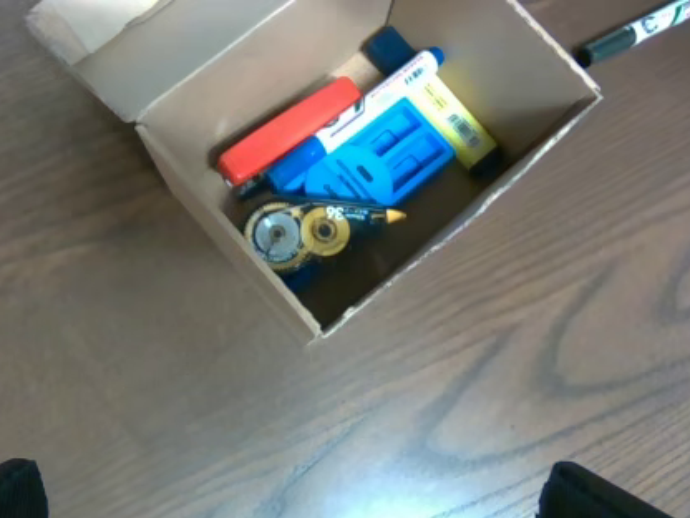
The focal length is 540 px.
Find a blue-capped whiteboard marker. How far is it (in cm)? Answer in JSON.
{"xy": [410, 77], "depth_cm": 34.2}
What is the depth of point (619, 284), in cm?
35.7
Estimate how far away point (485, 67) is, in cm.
32.1
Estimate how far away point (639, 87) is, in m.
0.38
